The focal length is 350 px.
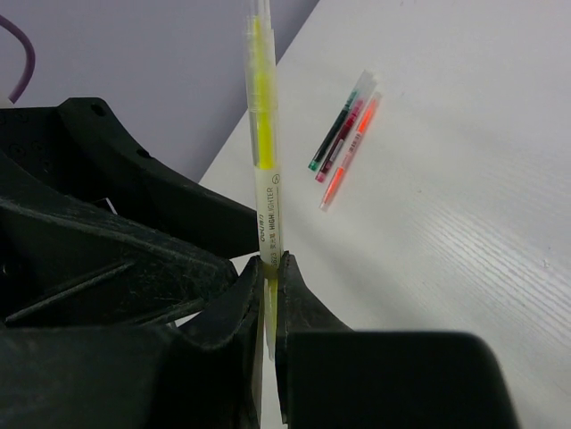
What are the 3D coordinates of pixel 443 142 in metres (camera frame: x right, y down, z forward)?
(0.152, -0.072, 0.341)

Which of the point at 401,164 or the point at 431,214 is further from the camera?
the point at 401,164

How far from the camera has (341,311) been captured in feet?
1.164

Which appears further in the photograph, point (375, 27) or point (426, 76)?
point (375, 27)

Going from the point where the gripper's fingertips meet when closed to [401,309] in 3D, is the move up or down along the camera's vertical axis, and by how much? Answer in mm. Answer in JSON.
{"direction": "down", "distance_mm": 63}

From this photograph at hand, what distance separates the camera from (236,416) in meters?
0.065

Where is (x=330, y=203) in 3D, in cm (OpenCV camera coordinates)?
(5.0, -1.6, 41.2)

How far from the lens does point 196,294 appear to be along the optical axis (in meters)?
0.118

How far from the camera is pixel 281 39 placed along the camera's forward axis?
1.965ft

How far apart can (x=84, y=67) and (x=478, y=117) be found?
0.516 metres

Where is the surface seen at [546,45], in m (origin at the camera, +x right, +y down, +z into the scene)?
(0.227, -0.150, 0.305)

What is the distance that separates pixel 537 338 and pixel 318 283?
0.656ft

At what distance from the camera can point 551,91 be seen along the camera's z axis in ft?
0.948

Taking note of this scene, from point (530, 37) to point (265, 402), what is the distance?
38.3 centimetres

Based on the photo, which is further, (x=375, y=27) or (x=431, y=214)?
(x=375, y=27)

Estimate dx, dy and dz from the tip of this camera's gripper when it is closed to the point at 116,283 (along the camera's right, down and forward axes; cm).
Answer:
(-5.6, 0.4, -2.4)

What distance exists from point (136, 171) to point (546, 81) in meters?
0.331

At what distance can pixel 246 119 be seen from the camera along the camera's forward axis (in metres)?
0.601

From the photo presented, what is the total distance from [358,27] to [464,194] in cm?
30.1

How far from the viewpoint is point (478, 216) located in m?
0.295

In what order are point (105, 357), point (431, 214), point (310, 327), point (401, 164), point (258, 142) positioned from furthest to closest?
1. point (401, 164)
2. point (431, 214)
3. point (258, 142)
4. point (310, 327)
5. point (105, 357)

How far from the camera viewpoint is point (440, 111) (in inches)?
13.96

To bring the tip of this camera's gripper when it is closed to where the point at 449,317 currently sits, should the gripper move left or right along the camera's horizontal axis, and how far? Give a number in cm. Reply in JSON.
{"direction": "right", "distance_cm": 13.6}

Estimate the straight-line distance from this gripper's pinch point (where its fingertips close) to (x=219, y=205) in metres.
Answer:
0.037

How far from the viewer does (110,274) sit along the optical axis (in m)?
0.124

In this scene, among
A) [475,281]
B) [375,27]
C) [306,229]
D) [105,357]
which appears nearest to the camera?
[105,357]

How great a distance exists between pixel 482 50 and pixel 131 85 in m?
0.477
